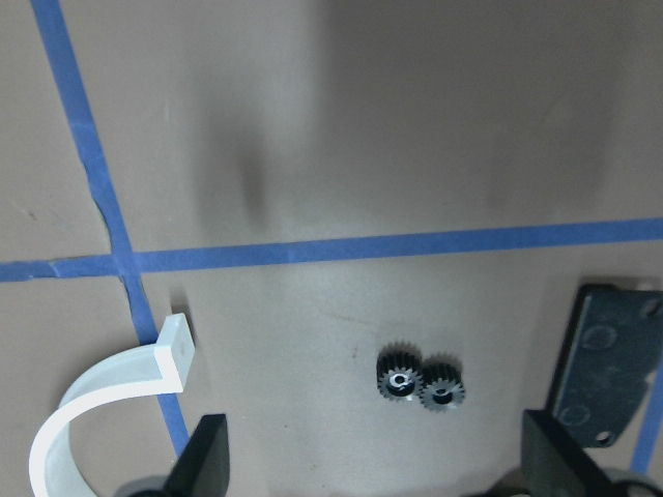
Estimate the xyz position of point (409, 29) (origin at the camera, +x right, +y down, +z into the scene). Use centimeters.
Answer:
(2.6, -7.5, 16.3)

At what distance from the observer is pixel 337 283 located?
0.208 meters

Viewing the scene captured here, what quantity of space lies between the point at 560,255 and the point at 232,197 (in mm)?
137

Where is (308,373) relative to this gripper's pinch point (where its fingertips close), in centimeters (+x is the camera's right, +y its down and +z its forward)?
(-2.5, 0.2, 7.1)

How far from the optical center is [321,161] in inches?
7.27

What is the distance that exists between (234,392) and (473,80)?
0.177 m

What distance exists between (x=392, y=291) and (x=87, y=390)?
14.0cm

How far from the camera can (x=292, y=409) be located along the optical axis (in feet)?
0.792

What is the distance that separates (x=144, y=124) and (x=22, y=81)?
0.045m

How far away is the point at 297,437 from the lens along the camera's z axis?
0.250m

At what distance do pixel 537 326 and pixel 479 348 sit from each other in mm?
27

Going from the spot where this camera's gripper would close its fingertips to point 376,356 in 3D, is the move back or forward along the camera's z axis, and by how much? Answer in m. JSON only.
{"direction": "forward", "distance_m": 0.066}

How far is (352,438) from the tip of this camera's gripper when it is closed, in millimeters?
98

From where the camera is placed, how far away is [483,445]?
251mm

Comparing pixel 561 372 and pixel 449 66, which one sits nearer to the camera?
pixel 449 66

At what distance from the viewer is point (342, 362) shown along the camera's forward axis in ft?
0.748

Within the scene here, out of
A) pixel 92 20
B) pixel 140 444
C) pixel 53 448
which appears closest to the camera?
pixel 92 20

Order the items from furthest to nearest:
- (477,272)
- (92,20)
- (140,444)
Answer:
(140,444), (477,272), (92,20)

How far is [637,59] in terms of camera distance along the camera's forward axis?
0.545 feet

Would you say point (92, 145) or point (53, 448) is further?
point (53, 448)

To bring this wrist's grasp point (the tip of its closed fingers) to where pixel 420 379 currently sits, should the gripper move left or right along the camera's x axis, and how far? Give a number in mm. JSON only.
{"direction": "right", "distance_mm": 27}

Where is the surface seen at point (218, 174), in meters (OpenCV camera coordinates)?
(-0.045, -0.030, 0.188)

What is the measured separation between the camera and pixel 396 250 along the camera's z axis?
201mm

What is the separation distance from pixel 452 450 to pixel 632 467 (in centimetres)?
9.8

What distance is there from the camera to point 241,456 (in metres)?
0.257

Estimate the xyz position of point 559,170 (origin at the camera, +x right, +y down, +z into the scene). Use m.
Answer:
(0.087, -0.031, 0.184)

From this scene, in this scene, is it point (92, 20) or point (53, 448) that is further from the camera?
point (53, 448)
